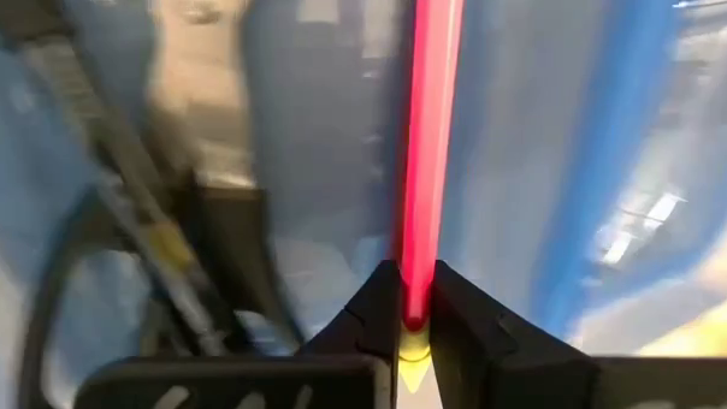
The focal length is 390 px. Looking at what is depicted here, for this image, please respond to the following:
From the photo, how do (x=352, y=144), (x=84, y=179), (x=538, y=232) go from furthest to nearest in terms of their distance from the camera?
(x=538, y=232) > (x=352, y=144) > (x=84, y=179)

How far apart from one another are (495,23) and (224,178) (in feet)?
0.26

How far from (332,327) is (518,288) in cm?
10.1

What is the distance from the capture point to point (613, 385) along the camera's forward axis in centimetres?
3.3

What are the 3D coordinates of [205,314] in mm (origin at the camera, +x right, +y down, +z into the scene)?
(-38, 26, 94)

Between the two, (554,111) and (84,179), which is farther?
(554,111)

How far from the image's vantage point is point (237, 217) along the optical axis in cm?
9.3

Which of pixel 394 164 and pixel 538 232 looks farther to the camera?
pixel 538 232

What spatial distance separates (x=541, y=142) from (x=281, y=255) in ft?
0.28

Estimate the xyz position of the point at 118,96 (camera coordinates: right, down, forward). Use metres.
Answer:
(-0.048, -0.021, 0.077)

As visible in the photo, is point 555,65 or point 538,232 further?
point 538,232

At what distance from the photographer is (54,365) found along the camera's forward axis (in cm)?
10.0

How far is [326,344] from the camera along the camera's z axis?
6.2 centimetres

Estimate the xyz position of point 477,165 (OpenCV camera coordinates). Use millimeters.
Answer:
(34, -12, 116)

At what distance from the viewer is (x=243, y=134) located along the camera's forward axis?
89 mm

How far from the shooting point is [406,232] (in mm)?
89

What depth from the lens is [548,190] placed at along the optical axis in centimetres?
13.0

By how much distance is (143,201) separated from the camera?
0.269 feet

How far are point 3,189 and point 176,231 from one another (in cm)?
3.3

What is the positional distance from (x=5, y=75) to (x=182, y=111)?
0.03 m

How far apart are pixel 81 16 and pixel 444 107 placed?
0.07 m

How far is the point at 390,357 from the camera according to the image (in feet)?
0.20

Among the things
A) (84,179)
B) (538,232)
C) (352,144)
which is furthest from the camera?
(538,232)
